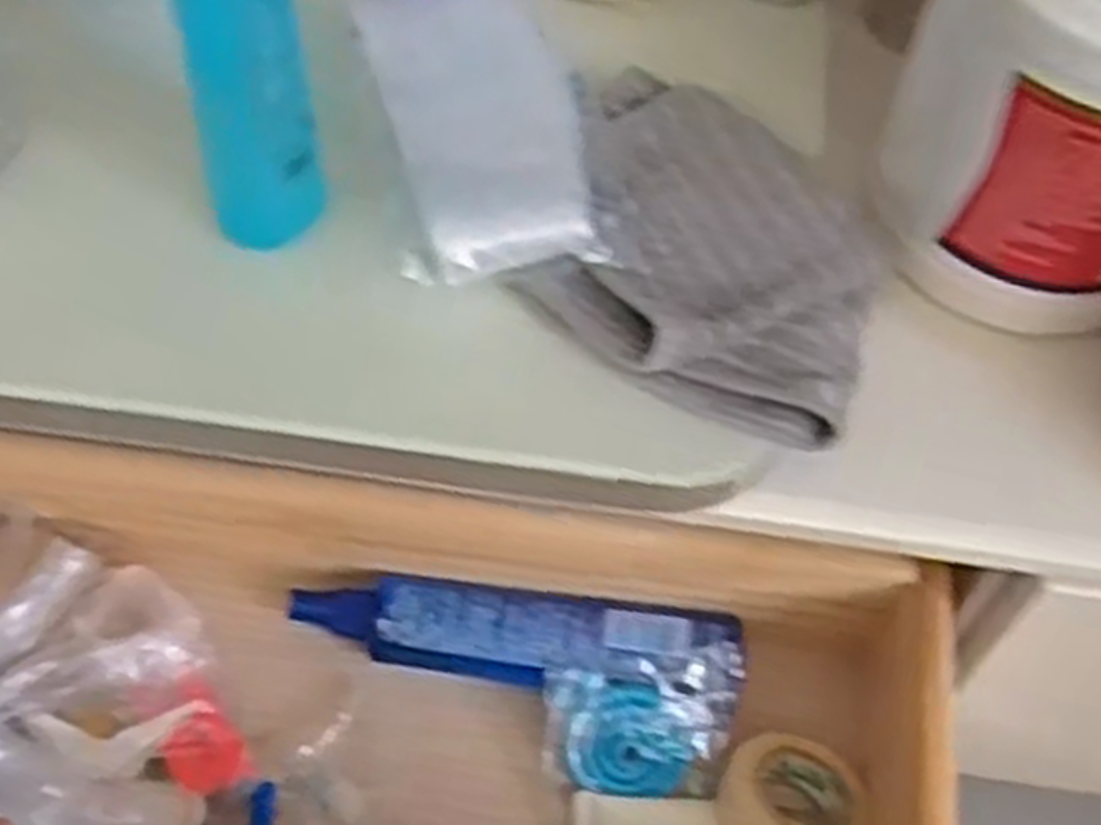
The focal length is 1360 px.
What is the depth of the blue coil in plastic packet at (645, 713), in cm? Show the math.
Endpoints: (543, 692), (741, 692)
Real size ≈ 8.9 cm
Apparent size = 741 − 543 = 198 px
Depth = focal length × real size / apparent size = 1360 × 8.9 / 198 = 61.1 cm
